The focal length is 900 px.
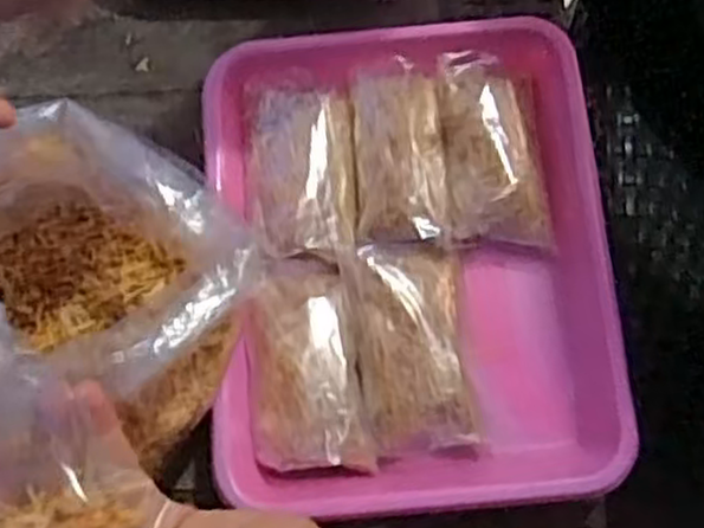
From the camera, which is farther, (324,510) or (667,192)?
(667,192)

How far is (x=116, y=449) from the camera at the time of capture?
32.7cm

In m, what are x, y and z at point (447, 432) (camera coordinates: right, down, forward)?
(0.041, 0.072, 0.387)

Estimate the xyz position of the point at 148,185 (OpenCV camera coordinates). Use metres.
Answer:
(-0.085, -0.033, 0.384)

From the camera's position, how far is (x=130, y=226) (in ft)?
1.301

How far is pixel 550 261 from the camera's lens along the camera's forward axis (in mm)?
425

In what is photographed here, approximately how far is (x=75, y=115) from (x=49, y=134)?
0.014 metres

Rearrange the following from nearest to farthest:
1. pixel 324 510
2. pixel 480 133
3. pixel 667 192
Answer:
1. pixel 324 510
2. pixel 480 133
3. pixel 667 192

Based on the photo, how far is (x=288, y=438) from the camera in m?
0.393

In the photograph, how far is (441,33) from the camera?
0.424 meters

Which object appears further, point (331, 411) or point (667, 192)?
point (667, 192)

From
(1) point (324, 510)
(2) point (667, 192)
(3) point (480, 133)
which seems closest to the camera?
(1) point (324, 510)

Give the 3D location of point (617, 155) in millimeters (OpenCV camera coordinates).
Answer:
(172, -70, 574)

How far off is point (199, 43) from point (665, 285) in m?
0.315

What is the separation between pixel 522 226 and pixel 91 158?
0.193 meters

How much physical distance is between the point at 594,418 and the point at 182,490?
18.9 centimetres

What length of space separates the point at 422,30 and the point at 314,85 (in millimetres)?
58

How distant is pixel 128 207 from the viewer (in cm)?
39.3

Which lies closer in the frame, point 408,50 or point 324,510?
point 324,510

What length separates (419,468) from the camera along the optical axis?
39.8 cm

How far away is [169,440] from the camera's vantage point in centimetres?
37.3

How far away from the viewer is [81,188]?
397mm
